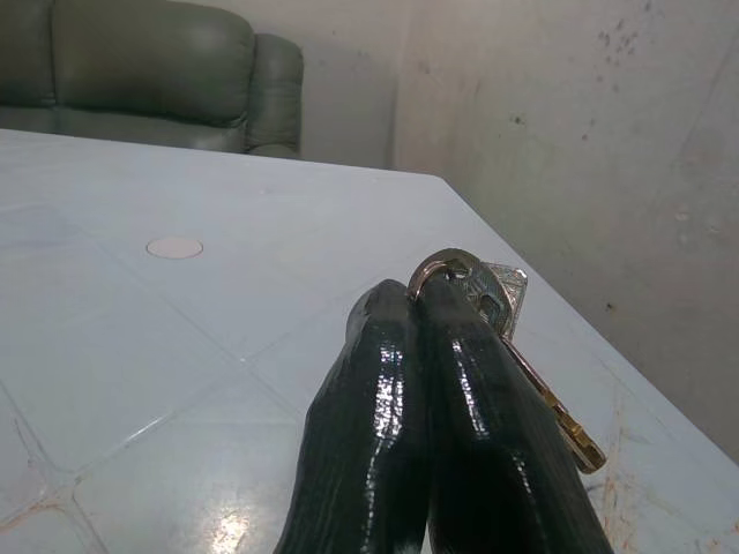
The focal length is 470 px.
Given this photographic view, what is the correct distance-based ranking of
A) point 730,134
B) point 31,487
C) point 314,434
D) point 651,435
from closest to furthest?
point 314,434
point 31,487
point 651,435
point 730,134

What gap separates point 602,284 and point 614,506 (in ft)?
1.49

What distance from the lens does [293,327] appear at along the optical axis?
1.141ft

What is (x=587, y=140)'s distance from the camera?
69.6 centimetres

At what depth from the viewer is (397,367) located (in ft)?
0.22

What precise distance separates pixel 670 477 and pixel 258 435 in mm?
232

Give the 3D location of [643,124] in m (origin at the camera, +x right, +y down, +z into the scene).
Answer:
(0.346, -0.187, 0.579)

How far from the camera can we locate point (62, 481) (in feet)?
0.68

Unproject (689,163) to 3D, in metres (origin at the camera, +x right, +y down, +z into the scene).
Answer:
(0.356, -0.122, 0.511)

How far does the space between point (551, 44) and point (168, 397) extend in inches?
32.42

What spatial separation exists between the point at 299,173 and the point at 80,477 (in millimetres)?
665

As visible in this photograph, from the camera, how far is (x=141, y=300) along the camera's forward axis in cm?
34.9

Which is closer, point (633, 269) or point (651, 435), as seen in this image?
point (651, 435)

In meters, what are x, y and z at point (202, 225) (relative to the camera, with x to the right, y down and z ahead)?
(-0.174, -0.051, 0.493)

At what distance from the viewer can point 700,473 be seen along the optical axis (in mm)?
269

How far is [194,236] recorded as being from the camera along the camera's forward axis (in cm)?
46.6

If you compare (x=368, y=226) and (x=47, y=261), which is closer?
(x=47, y=261)

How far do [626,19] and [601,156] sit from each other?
182 millimetres

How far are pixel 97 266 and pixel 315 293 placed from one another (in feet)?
0.59

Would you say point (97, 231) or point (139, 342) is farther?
point (97, 231)

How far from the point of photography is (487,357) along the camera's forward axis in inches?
2.67

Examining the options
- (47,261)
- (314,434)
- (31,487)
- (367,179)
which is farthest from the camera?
(367,179)

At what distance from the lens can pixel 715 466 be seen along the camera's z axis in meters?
0.28
